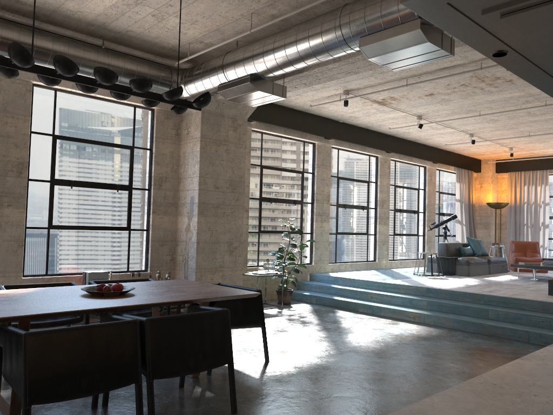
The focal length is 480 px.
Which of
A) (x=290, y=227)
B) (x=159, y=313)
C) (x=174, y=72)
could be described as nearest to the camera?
(x=159, y=313)

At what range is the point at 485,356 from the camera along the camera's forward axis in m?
5.33

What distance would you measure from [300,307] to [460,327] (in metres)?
2.69

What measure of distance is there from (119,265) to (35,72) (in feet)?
12.8

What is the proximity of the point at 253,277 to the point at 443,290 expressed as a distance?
3.28 metres

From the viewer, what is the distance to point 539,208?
13.8m

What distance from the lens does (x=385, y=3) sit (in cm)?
432

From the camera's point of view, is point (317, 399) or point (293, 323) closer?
point (317, 399)

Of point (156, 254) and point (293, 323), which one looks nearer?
point (293, 323)

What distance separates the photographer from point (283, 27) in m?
5.84

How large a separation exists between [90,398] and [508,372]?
3.26 metres

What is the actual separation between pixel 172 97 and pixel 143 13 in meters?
1.91

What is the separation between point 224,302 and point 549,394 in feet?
11.4

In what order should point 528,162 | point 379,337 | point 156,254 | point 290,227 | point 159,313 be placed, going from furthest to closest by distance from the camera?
point 528,162
point 290,227
point 156,254
point 379,337
point 159,313

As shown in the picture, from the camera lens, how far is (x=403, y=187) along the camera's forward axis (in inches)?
485

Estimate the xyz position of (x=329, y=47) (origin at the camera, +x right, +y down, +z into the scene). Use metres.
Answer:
(0.54, -1.65, 4.92)

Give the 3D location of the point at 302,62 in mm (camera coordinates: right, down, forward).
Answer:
(290, -1603, 5294)

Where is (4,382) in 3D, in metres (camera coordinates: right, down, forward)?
(-2.28, 1.46, 4.01)

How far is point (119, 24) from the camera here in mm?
5885

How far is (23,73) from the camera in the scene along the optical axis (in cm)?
609

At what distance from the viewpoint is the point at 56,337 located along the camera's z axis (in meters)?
2.76

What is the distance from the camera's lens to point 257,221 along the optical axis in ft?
29.3

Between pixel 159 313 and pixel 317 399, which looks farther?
pixel 159 313
